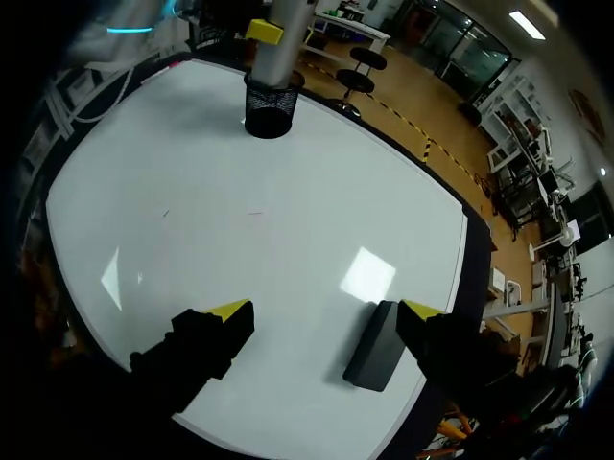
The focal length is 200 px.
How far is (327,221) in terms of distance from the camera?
0.884 feet

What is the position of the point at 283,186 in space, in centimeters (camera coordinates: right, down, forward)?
(-5.2, -6.0, 27.1)

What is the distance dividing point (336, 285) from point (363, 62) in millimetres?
1793

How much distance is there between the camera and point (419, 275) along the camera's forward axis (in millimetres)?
280

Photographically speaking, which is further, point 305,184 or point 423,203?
point 423,203

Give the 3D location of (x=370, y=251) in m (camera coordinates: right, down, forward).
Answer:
(0.068, 0.029, 0.271)

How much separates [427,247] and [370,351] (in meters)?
0.198

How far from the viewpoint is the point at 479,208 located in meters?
1.714

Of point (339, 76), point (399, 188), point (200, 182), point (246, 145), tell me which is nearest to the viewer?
point (200, 182)

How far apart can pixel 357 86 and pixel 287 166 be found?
140.5 cm

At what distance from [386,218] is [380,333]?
6.72 inches

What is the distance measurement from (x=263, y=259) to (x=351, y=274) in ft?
0.366

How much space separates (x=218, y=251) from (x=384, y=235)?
0.226 metres

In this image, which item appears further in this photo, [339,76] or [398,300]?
[339,76]

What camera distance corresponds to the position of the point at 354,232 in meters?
0.275

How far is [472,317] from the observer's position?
0.285m

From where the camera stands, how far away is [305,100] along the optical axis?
35.6 cm

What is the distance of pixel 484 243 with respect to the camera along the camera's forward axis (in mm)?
367

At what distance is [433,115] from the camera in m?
2.210

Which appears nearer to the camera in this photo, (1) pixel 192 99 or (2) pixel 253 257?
(2) pixel 253 257

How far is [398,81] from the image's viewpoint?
235.9 cm

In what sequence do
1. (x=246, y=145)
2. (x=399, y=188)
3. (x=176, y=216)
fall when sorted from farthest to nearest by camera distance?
(x=399, y=188) → (x=246, y=145) → (x=176, y=216)

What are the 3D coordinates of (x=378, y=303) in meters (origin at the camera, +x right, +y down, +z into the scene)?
(0.076, 0.097, 0.247)
